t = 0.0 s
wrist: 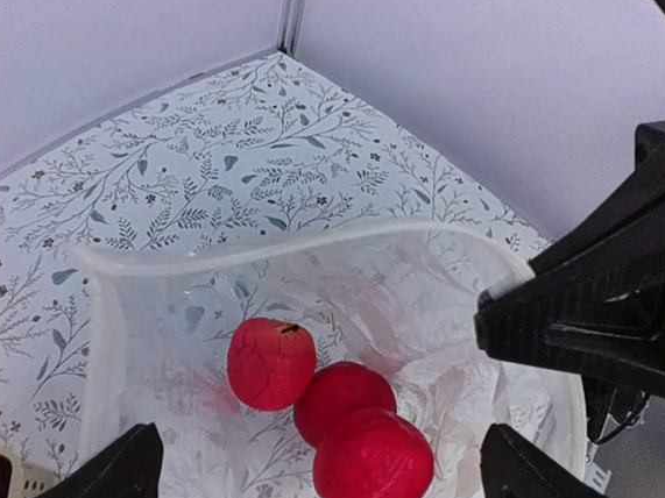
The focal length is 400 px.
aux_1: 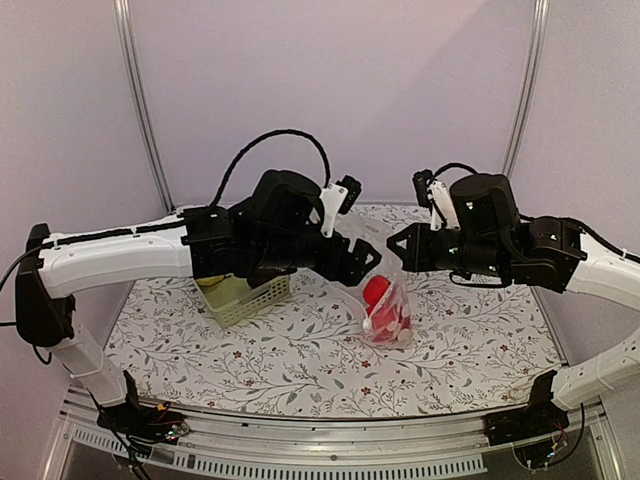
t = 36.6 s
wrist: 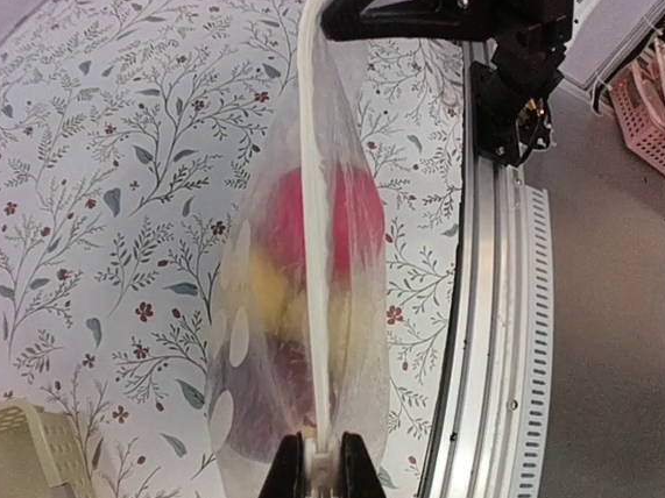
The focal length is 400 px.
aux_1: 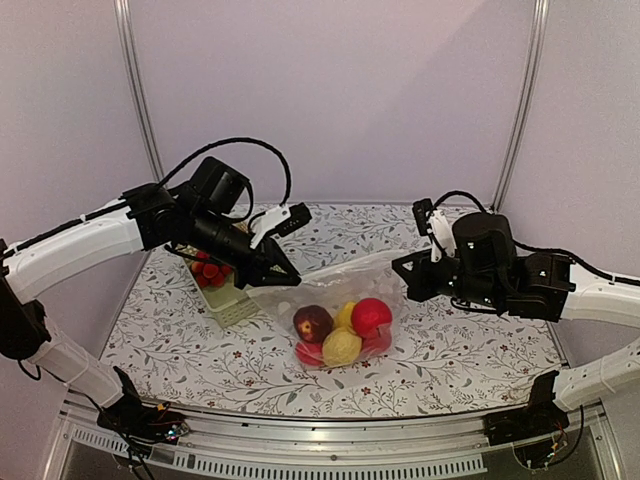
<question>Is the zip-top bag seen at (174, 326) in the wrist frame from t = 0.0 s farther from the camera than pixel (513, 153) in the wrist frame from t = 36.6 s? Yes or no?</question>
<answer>No.</answer>
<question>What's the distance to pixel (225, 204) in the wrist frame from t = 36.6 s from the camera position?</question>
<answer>Approx. 0.377 m.</answer>
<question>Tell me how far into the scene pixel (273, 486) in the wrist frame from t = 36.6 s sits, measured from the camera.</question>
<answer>Approx. 0.068 m.</answer>
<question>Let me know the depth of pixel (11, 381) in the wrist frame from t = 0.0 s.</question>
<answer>Approx. 0.287 m.</answer>
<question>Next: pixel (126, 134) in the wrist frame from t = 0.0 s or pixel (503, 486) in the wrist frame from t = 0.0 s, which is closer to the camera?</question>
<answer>Pixel (503, 486) in the wrist frame from t = 0.0 s.</answer>
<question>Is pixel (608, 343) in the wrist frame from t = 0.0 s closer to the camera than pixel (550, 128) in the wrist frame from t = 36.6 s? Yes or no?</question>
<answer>Yes.</answer>
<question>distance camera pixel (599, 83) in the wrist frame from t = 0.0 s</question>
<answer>Approx. 0.422 m.</answer>
